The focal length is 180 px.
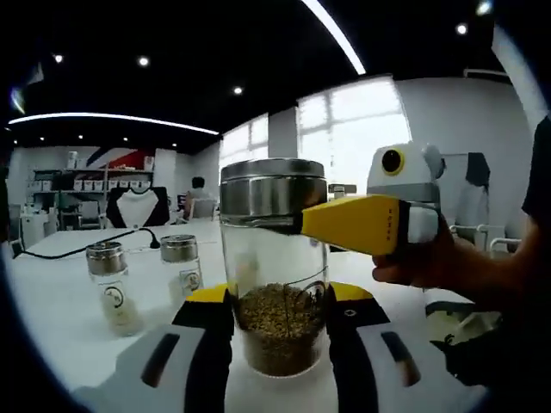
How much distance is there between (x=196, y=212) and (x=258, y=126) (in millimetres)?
2170

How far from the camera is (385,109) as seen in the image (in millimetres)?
1912

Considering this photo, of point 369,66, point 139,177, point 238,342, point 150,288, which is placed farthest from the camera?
point 139,177

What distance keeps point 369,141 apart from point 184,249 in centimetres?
249.7

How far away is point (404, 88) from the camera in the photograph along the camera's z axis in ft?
5.48

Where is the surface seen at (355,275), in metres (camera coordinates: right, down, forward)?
(0.128, 0.120, 0.275)

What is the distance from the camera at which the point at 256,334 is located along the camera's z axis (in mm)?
77

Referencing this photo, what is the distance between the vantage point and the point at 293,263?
76mm

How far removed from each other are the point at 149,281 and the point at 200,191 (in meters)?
2.42

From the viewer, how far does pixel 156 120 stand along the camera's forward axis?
106.13 inches

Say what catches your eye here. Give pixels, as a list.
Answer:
- clear glass seasoning bottle (274, 267)
- white counter (52, 301)

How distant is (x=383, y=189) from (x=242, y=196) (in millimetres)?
141

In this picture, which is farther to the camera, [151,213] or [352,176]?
[352,176]

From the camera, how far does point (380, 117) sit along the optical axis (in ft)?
6.49

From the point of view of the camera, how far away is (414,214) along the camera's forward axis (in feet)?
0.26

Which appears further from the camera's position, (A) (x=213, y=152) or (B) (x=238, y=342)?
(A) (x=213, y=152)

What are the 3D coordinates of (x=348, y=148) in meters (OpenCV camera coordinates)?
(0.931, -0.795, 2.312)

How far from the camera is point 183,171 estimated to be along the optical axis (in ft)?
16.07
